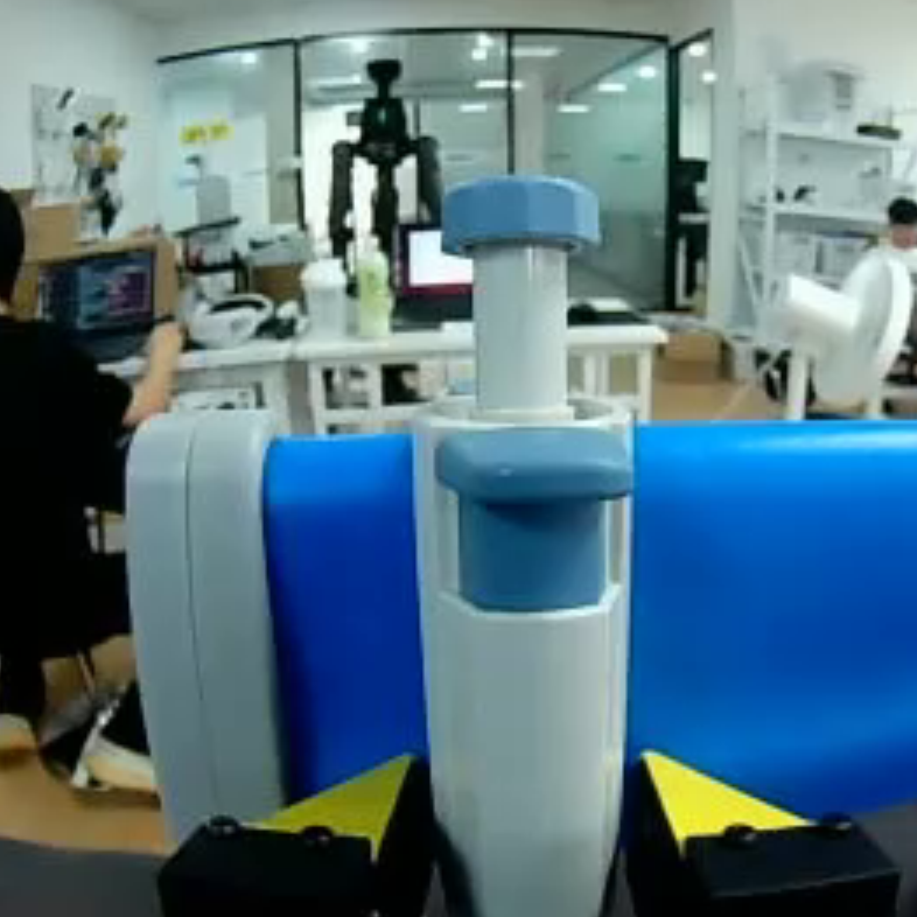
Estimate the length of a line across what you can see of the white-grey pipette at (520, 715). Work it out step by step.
Physical size: about 2.2 cm
Edges: (428, 715), (624, 715)
Size in the image = 624 - 428 = 196 px
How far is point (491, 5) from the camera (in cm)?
471.0
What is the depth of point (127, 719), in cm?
136.4
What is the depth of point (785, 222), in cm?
411.6
